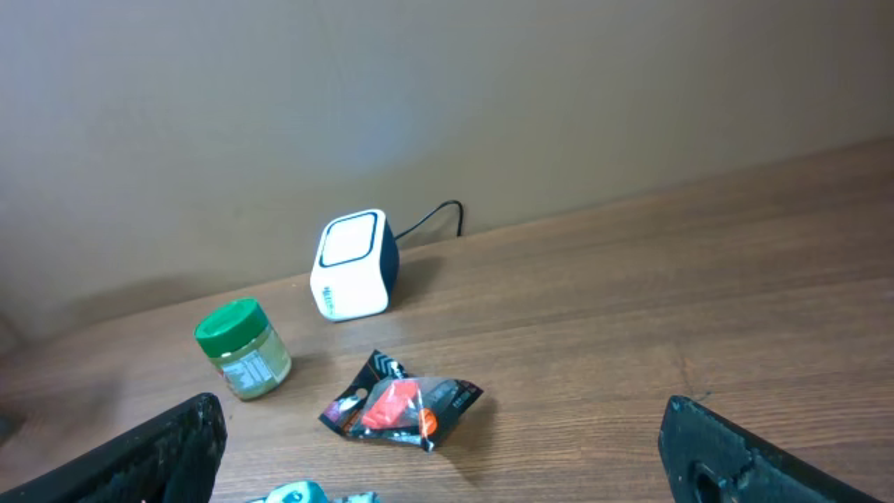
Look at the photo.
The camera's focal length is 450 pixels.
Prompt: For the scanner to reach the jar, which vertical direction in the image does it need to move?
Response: down

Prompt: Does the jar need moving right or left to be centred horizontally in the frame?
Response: right

